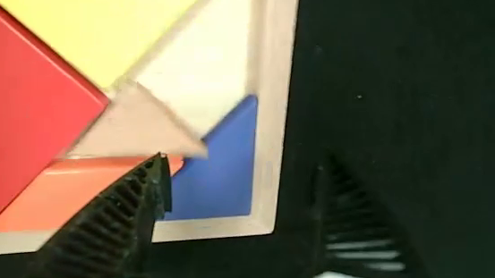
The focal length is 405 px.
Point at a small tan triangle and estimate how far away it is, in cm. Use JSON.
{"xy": [138, 128], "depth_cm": 15.4}
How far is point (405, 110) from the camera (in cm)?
16.7
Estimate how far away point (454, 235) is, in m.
0.199
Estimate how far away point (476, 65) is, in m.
0.163
